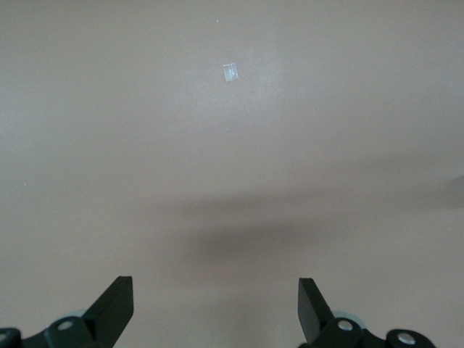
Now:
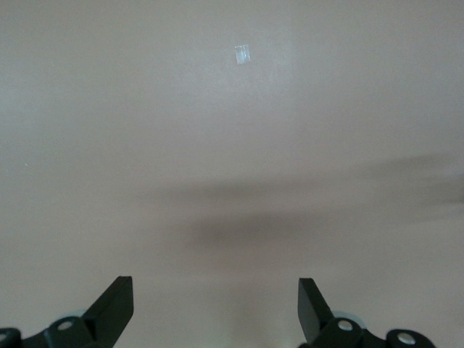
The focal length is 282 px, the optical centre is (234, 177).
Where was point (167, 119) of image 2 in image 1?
[161, 137]
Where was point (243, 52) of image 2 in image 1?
[231, 70]
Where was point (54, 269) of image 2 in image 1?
[55, 286]
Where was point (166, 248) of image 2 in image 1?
[164, 261]
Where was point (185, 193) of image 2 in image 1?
[181, 207]
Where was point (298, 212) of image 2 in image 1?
[291, 222]
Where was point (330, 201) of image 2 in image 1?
[322, 210]
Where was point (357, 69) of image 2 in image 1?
[341, 81]
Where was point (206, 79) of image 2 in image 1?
[196, 97]
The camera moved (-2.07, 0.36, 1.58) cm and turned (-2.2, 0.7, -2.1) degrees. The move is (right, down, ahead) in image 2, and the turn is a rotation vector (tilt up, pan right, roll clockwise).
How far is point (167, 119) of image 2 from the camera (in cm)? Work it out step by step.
Same point in image 1: (161, 137)
Lens distortion: small
With the camera's turn undone = (161, 137) rotated by (2.2, -0.7, 2.1) degrees = (159, 123)
Parallax in x = 159 - 167 = -8 px, too small to triangulate
Estimated depth ≈ 53.7 cm
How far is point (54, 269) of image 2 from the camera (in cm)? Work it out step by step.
Same point in image 1: (55, 286)
Lens distortion: small
With the camera's turn undone = (55, 286) rotated by (2.2, -0.7, 2.1) degrees = (49, 268)
Parallax in x = 49 - 54 = -5 px, too small to triangulate
Estimated depth ≈ 61.2 cm
